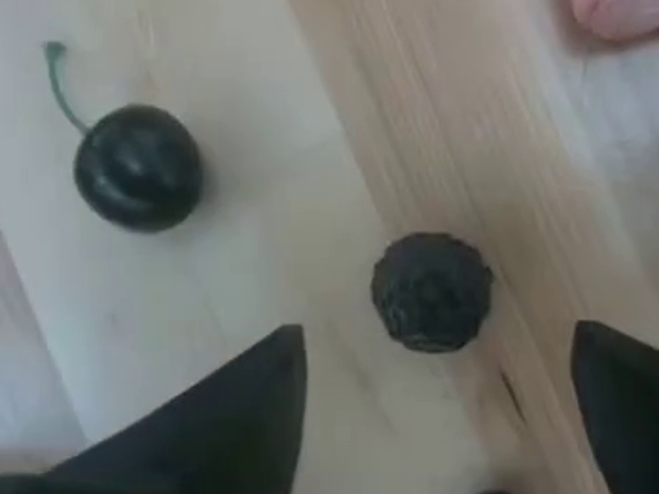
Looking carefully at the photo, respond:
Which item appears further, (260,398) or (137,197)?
(137,197)

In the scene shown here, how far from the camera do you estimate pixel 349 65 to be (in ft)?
0.417

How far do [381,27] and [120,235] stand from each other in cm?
7.5

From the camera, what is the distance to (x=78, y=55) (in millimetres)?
145

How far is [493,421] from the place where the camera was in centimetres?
12.3

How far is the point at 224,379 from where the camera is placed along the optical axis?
83 millimetres

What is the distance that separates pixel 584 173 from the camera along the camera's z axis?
4.54 inches

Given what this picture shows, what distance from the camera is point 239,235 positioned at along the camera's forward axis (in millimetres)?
137

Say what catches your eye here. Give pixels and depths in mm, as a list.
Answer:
- dark bumpy berry [432, 292]: 112 mm
- dark cherry [137, 165]: 123 mm

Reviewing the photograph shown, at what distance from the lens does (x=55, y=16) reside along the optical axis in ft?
0.479

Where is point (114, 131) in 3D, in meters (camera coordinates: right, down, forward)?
(-0.041, -0.022, 0.121)

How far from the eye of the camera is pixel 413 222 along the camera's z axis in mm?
125

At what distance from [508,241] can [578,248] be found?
0.014 meters

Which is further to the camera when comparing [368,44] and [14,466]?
[14,466]

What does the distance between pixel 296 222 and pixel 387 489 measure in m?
0.060

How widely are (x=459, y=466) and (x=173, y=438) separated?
0.078 meters

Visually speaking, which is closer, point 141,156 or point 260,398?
point 260,398

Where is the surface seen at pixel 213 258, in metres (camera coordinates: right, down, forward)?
(-0.025, 0.002, 0.139)
